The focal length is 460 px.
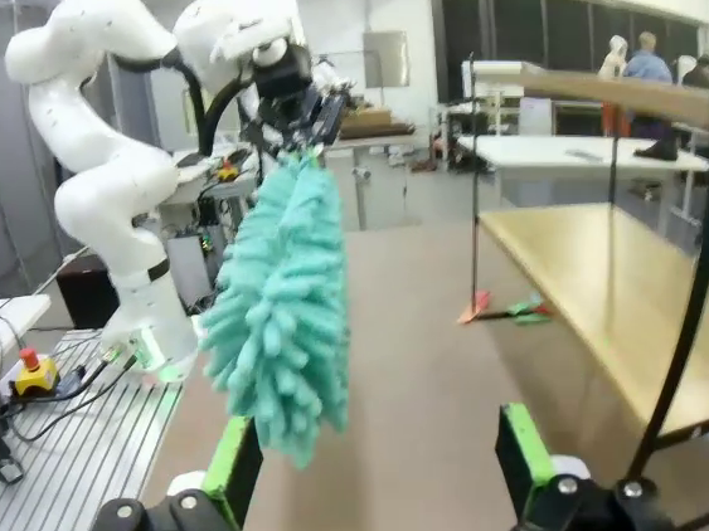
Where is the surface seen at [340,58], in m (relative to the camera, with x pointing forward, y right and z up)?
(5.210, -0.175, 2.563)

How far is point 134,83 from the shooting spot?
5.01 m

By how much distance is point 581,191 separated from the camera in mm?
3664

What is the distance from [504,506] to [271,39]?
20.26 inches

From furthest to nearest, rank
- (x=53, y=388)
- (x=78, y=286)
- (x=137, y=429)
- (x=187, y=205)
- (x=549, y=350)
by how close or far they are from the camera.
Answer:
(x=187, y=205), (x=78, y=286), (x=53, y=388), (x=137, y=429), (x=549, y=350)

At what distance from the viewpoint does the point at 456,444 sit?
420 mm

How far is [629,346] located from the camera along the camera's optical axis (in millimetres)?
279

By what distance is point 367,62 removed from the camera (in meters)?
5.30

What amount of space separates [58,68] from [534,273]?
831 millimetres

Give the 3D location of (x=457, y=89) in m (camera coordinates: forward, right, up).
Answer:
(5.757, 1.392, 2.402)

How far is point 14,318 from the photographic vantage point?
82.7 centimetres

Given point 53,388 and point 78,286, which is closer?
point 53,388

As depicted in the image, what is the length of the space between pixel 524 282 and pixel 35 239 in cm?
460.9

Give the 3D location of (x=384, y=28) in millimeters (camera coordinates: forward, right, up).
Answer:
(5144, 369, 2978)

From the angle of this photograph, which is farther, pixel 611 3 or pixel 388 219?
pixel 611 3

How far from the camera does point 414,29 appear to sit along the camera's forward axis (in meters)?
5.24

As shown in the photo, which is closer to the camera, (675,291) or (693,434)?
(693,434)

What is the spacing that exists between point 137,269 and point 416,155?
527.8 cm

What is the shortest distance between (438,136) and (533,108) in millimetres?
1234

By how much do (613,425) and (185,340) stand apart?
2.453 feet

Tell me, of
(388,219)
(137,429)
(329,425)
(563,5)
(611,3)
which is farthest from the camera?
(563,5)

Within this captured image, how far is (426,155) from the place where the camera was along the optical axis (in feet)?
18.80

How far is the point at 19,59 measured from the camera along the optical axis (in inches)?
23.16
